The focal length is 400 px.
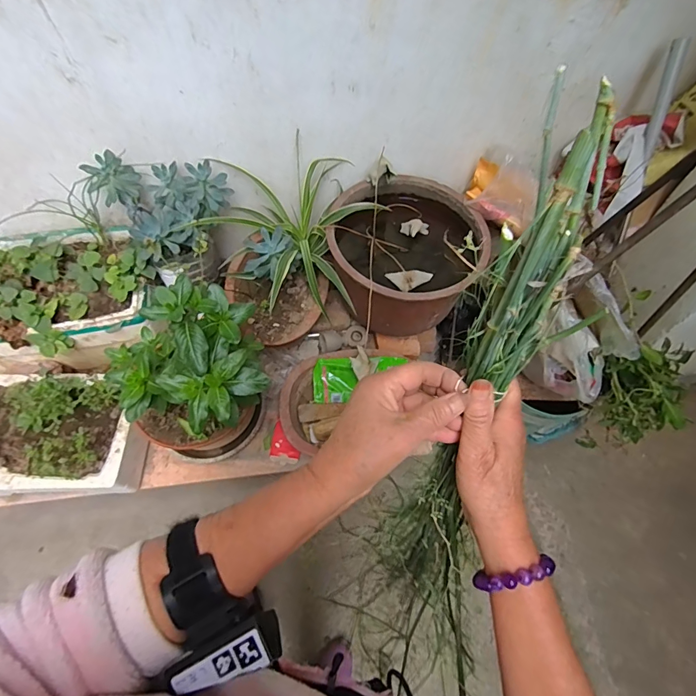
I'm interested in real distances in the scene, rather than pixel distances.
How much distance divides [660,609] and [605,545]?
0.21 meters

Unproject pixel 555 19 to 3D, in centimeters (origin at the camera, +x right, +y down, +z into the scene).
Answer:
(44.7, -70.7, 80.8)

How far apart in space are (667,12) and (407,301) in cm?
85.1

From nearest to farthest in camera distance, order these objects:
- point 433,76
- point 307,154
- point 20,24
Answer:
point 20,24, point 433,76, point 307,154

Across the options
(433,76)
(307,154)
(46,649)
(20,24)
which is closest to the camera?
(46,649)

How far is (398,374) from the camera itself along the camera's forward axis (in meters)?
0.31

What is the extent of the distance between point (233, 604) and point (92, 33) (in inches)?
37.54

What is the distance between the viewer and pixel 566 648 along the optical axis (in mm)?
271

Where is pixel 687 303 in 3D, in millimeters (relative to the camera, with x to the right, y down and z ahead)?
(851, -112, 959)

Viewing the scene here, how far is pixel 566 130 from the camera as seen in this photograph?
40.03 inches

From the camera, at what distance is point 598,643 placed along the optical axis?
3.895 feet

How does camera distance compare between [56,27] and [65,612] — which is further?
[56,27]

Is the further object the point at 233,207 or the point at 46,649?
the point at 233,207

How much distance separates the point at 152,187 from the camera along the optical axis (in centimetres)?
94.1

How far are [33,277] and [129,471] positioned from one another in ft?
1.78

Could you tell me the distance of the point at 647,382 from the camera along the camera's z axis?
81.2 cm

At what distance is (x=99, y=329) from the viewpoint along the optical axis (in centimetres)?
99.6

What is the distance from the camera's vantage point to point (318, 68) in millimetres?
827

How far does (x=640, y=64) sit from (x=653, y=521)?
1383mm

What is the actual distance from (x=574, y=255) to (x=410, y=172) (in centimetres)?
93.9

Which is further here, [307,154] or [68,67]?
[307,154]

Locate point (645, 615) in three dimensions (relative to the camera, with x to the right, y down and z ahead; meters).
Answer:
(0.914, 0.813, 1.223)

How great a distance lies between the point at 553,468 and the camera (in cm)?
140.2
